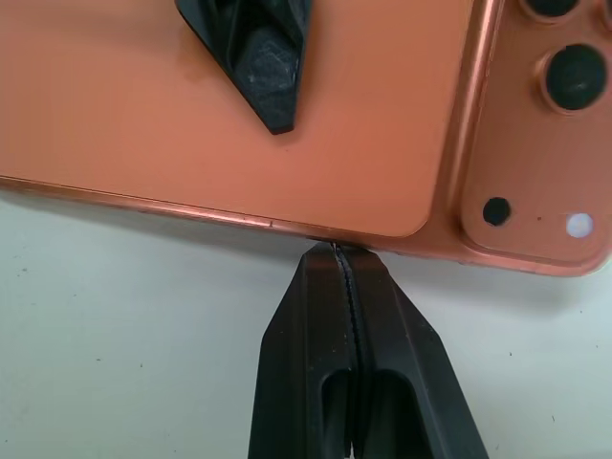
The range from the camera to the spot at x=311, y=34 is 85 mm.
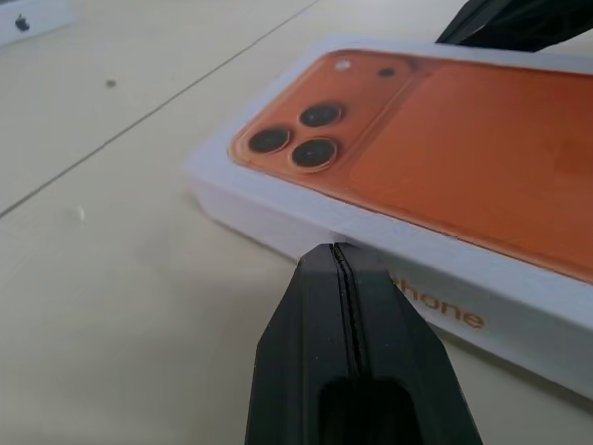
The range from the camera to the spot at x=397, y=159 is 113 mm.
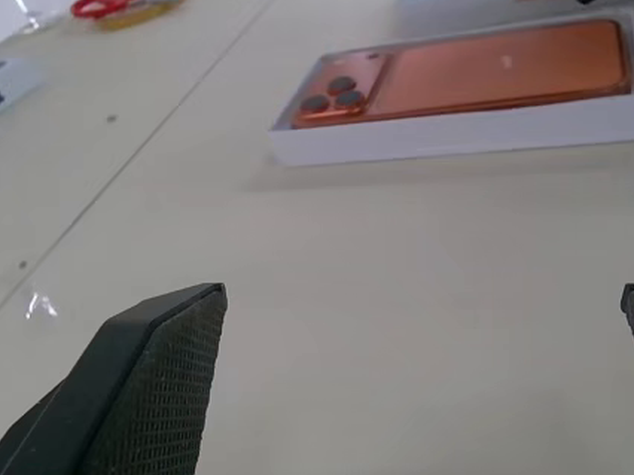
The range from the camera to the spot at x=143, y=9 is 631 mm.
